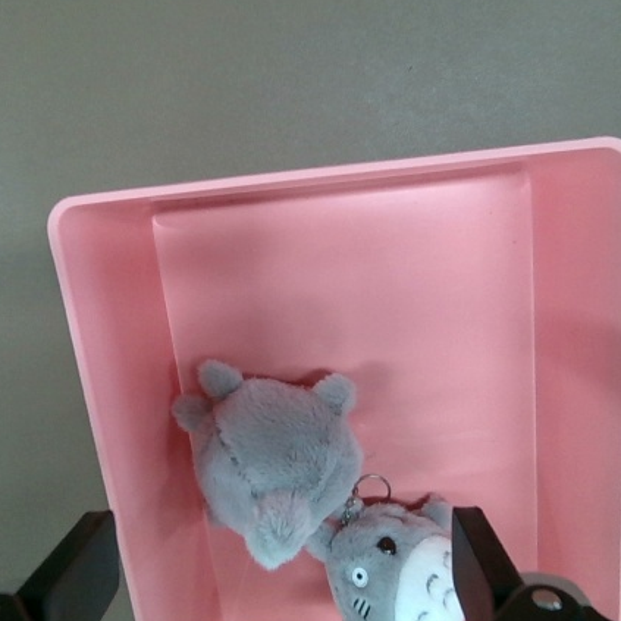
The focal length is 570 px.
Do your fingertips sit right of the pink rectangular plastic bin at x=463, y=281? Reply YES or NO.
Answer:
NO
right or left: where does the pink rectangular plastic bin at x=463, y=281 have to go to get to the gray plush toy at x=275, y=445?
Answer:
left
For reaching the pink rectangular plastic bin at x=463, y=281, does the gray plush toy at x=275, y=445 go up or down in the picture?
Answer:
up
